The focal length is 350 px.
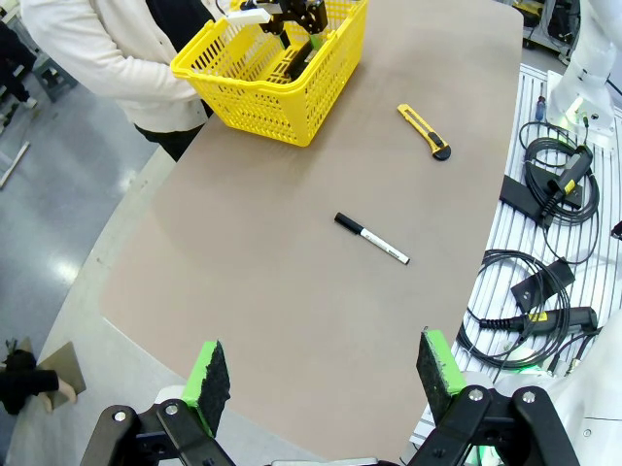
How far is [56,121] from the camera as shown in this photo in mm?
2325

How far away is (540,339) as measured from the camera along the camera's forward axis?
0.545 m

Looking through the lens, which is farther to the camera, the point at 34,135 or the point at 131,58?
the point at 34,135

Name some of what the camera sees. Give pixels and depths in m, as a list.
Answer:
- table (273, 292): 0.538 m

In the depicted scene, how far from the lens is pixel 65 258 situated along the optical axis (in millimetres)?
1743

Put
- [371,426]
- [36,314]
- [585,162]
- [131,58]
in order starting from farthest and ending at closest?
[36,314] > [585,162] > [131,58] > [371,426]

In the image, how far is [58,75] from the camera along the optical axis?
241.0 cm

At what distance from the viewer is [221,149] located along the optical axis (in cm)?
66.7

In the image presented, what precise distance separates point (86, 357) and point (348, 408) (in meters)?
1.605

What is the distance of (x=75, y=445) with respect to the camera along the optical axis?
1271mm

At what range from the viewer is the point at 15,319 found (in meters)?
1.653

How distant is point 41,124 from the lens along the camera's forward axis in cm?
238.4

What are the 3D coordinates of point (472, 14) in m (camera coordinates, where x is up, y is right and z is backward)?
(0.605, 0.444, -0.749)

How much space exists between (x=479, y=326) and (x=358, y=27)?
60.7 cm

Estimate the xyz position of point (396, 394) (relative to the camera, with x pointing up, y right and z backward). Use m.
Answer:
(-0.223, 0.121, -0.450)

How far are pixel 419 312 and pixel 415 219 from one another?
150mm

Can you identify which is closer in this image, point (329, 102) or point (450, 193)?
point (450, 193)

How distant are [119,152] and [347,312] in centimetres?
206.2
